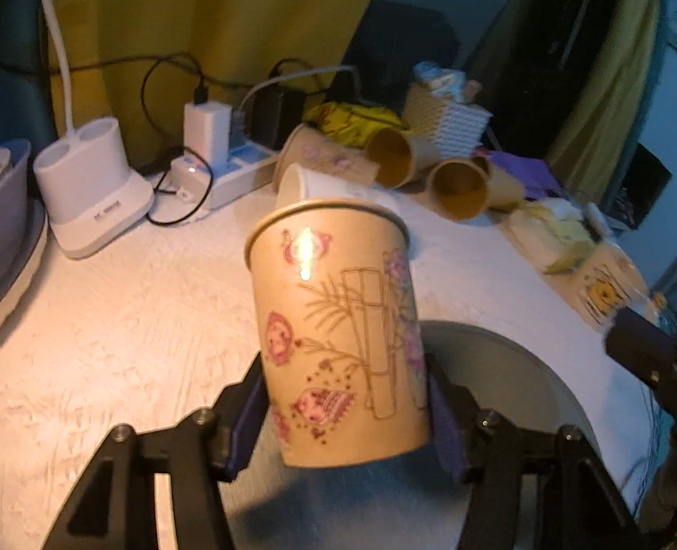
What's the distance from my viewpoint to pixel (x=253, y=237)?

105 mm

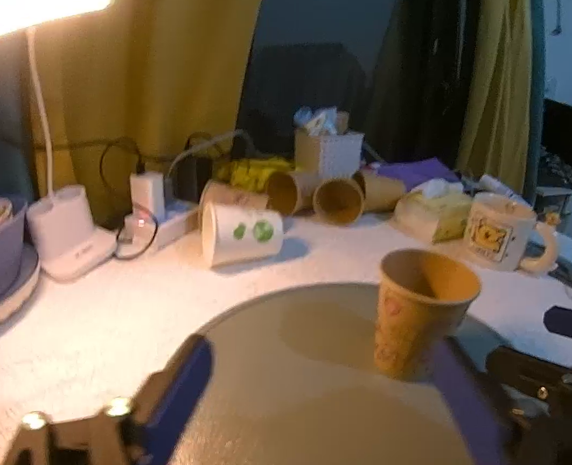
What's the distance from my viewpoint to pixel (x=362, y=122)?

1077 mm

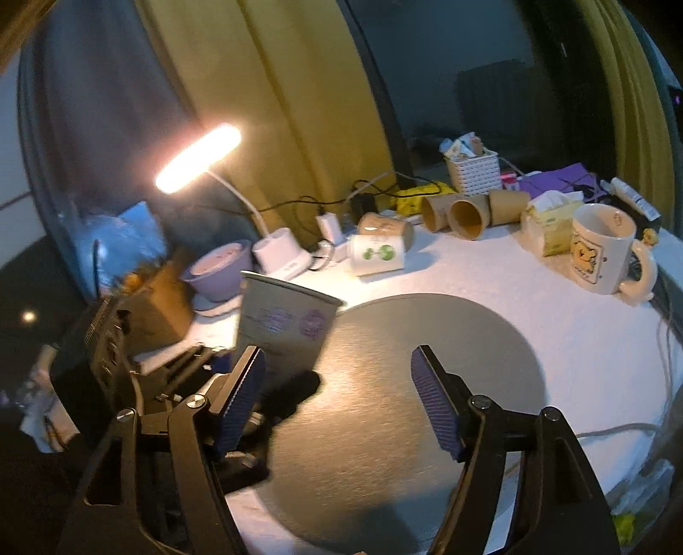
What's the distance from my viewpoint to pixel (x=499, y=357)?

220 mm

